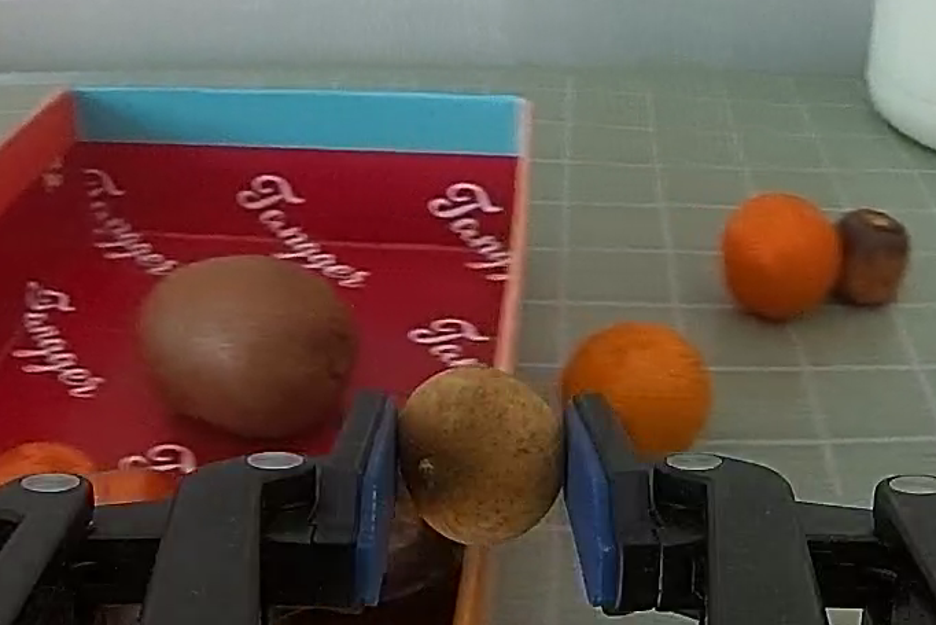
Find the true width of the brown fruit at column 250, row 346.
about 57 millimeters

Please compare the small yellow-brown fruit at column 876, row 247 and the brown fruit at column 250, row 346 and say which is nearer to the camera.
the brown fruit

